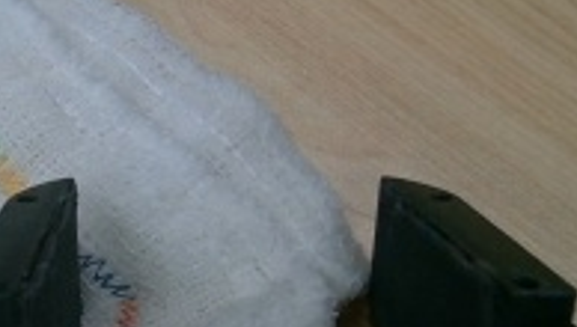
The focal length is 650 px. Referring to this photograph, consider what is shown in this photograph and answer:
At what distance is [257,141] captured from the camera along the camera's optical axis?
0.101 meters

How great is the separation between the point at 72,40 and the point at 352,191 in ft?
0.186

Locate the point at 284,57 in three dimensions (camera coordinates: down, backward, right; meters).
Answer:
(-0.021, -0.132, -0.002)

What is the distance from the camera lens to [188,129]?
0.101 metres

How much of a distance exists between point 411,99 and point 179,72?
49 mm

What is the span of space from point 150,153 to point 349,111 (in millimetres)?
46

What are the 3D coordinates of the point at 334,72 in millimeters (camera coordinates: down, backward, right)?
(-18, -132, 8)

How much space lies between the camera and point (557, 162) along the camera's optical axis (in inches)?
5.11

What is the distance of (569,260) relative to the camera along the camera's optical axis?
12.1cm

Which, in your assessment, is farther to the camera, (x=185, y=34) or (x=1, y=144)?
(x=185, y=34)

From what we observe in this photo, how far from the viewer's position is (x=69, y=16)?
111 mm

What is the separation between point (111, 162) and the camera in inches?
3.79

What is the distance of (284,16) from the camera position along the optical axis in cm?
13.7

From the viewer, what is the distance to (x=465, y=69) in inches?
5.37

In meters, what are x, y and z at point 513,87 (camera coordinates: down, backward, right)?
(-0.015, -0.136, 0.043)

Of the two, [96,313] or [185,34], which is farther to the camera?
[185,34]

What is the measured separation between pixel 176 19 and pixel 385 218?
0.216 ft

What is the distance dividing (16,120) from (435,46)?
3.32 inches

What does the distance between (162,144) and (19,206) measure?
2.6 centimetres

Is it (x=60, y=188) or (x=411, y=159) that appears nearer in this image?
(x=60, y=188)

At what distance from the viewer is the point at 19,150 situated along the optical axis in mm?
96
